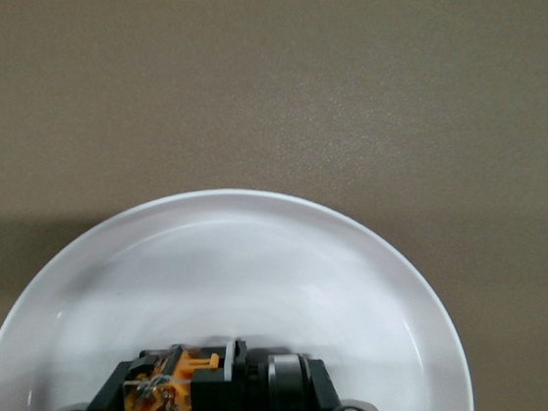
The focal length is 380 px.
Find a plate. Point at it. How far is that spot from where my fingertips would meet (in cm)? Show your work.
Where the fingertips would meet: at (220, 375), depth: about 16.4 cm
Plate: at (211, 267), depth: about 14.7 cm
Forward = object depth - fingertip depth = 14.7 - 16.4 = -1.7 cm
Right of the fingertips: about -0.2 cm
Down from the fingertips: about -4.8 cm
Straight-line distance = sqrt(forward^2 + right^2 + down^2) = sqrt((-1.7)^2 + (-0.2)^2 + (-4.8)^2) = 5.1 cm
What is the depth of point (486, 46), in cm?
14.8
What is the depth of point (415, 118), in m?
0.15
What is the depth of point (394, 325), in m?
0.15
